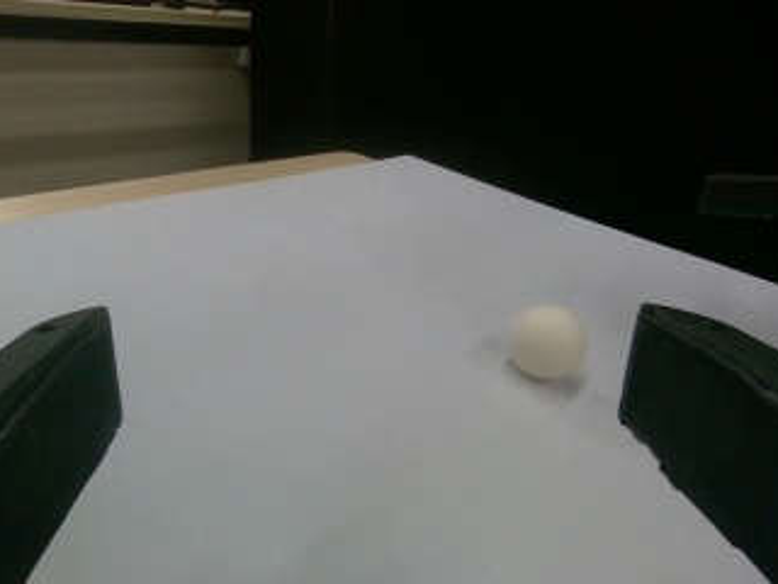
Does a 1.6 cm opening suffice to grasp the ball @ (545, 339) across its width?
no

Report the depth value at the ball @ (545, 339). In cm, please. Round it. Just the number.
27

